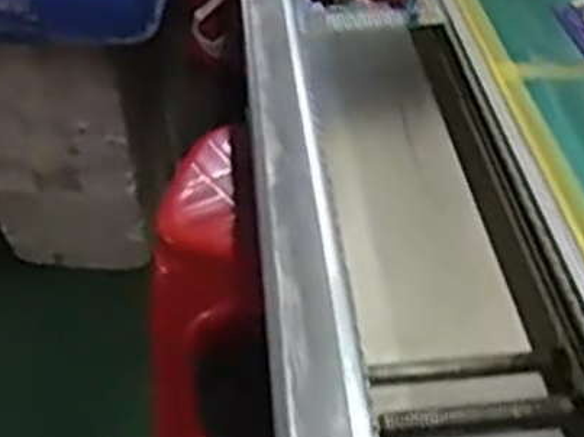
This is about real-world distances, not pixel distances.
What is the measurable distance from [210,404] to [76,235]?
24.60 inches

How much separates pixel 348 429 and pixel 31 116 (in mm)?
1226

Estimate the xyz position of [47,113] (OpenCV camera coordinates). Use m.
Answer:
(-0.391, -0.168, 1.600)

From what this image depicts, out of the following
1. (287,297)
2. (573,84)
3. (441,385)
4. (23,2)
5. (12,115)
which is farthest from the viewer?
(12,115)

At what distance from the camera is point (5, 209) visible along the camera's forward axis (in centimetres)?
175.8

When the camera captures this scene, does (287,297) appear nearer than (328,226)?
Yes

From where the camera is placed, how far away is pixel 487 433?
2.043 feet

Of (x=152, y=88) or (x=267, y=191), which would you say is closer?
(x=267, y=191)

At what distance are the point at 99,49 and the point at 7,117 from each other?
0.761ft

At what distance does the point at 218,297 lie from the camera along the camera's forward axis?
117.8 cm

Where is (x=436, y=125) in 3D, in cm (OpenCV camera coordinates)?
(13.6, -8.8, 94.6)

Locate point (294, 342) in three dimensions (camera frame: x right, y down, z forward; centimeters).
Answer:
(0.2, 6.8, 54.8)

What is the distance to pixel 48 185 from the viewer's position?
1.686 m

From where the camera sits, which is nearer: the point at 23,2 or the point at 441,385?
the point at 441,385

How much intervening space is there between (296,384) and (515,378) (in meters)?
0.194

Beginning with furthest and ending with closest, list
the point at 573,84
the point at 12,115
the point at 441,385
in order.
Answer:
the point at 12,115
the point at 573,84
the point at 441,385

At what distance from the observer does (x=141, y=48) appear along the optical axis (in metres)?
1.509

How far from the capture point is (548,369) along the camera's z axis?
2.139ft

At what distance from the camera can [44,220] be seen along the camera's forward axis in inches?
68.14

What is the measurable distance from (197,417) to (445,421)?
67.5 cm

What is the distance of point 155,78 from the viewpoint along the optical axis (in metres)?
1.617

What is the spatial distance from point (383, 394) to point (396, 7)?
0.414m

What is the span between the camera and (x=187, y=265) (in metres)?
1.163
